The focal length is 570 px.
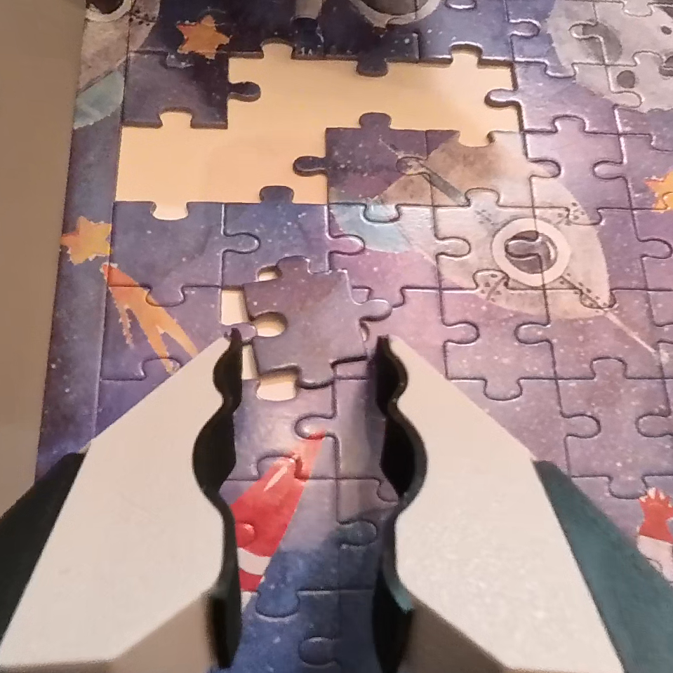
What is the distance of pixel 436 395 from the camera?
0.108 m

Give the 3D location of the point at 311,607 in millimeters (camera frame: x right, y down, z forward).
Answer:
(-6, 67, 132)

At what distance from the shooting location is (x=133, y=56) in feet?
0.610

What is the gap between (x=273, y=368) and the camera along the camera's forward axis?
0.153m

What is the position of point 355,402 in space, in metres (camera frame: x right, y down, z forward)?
(0.005, 0.019, 0.152)

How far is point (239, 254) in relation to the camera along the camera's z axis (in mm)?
165

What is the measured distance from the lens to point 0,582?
6.7 centimetres

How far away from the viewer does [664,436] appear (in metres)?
0.158

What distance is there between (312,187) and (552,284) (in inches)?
3.03

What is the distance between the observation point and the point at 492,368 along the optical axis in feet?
0.525

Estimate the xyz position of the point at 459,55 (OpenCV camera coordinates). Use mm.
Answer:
(40, -91, 199)

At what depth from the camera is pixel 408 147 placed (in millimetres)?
184

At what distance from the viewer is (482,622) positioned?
65 millimetres
